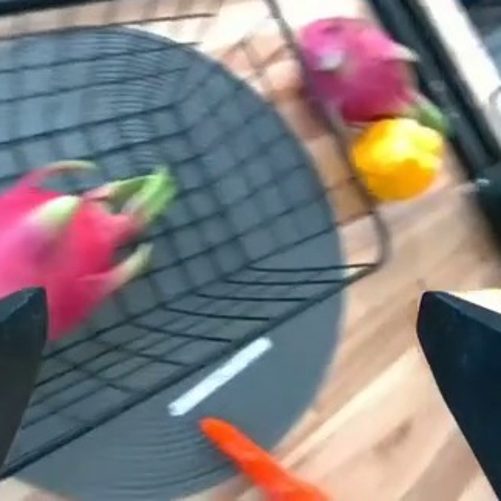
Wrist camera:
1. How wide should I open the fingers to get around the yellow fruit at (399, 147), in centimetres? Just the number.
8.0
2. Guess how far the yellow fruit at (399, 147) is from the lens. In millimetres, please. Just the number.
464
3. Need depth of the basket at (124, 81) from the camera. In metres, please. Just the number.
0.423
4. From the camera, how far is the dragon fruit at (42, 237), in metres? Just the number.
0.268
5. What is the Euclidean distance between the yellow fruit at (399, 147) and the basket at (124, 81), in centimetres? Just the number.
25.7
